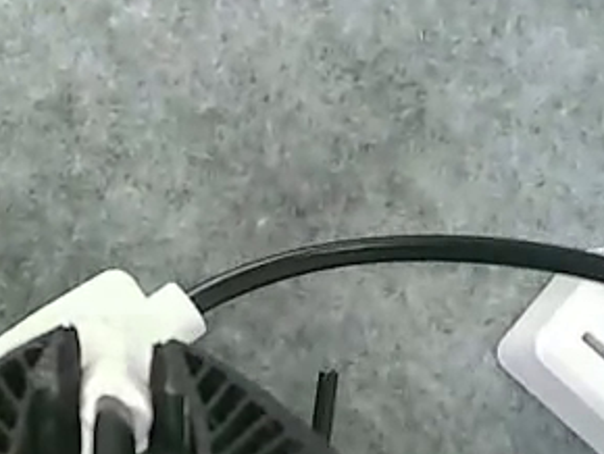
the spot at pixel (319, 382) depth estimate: 17.4 cm
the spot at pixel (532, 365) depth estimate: 17.6 cm
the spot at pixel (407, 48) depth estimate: 19.7 cm
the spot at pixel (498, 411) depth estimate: 18.6 cm
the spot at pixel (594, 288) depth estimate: 17.8 cm
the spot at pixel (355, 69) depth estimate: 19.3 cm
